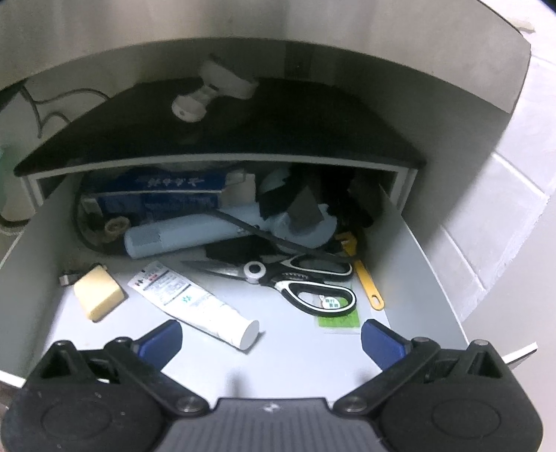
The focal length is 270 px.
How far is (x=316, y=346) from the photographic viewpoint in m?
0.251

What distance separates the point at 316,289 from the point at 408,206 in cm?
15.7

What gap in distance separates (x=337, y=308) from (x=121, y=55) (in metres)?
0.692

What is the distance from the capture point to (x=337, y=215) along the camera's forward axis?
1.057ft

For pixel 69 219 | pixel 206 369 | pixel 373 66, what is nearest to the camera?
pixel 206 369

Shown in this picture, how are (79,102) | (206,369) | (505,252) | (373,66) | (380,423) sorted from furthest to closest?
1. (79,102)
2. (373,66)
3. (206,369)
4. (505,252)
5. (380,423)

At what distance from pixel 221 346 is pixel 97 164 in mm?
214

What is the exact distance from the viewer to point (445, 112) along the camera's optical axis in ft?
0.799

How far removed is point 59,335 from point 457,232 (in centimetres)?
43.5

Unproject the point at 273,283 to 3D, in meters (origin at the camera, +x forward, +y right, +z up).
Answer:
(0.302, -0.005, -0.064)

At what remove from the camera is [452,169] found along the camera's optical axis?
0.243 m

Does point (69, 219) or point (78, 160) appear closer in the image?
point (78, 160)

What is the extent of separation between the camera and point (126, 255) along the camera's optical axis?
0.317 m

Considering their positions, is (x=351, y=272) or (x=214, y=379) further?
(x=351, y=272)

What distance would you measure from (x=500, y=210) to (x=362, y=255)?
193 millimetres

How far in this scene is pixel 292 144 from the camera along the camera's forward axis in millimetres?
264

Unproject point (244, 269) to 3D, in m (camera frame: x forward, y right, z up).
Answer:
(0.308, -0.038, -0.049)

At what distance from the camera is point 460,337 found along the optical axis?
0.538 feet

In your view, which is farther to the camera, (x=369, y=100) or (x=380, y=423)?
(x=369, y=100)

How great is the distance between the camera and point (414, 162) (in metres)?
0.277

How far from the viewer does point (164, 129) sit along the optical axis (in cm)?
27.7

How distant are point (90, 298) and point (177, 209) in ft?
0.524

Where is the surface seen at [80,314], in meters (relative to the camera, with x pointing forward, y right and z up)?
(0.243, -0.223, -0.092)
